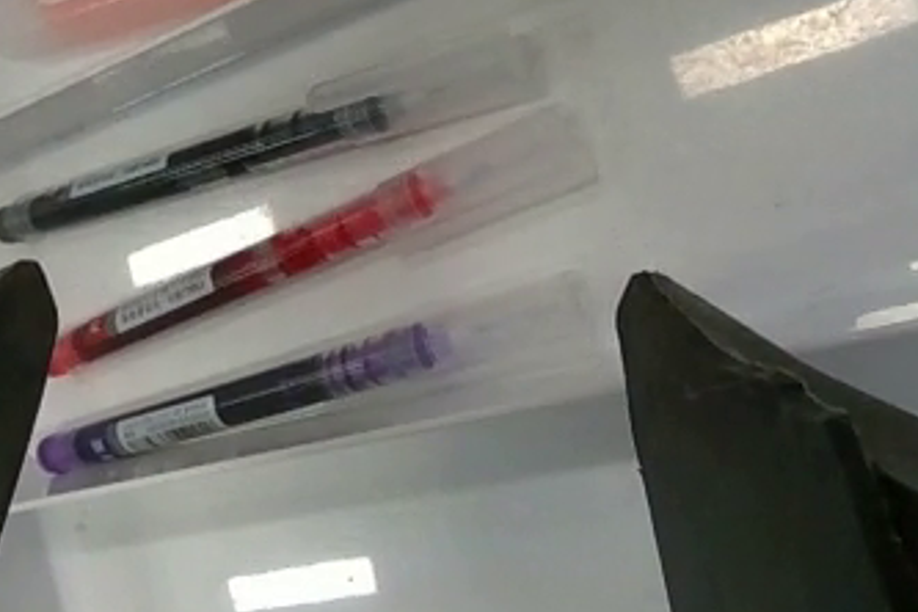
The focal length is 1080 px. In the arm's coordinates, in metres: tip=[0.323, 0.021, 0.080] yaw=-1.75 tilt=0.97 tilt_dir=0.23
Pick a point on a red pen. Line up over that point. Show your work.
Red pen: at (533, 161)
Where the gripper would land: (511, 261)
Offset right in the image ~ 0.005 m
Offset up in the image ~ 0.018 m
Image right, in the arm's axes = (cos(yaw), sin(yaw)) = (cos(-1.75), sin(-1.75)) = (-0.178, -0.984)
Image up, in the arm's axes = (-sin(yaw), cos(yaw)) = (0.984, -0.178)
Move = offset right * image right + offset up * image up = 0.005 * (-0.178, -0.984) + 0.018 * (0.984, -0.178) = (0.017, -0.008) m
Target = tip + move = (0.323, 0.021) + (0.017, -0.008) = (0.340, 0.013) m
Distance to move = sqrt(0.017**2 + (-0.008)**2) = 0.019 m
Lined up before the move (within 0.02 m)? 0.019 < 0.02, so yes
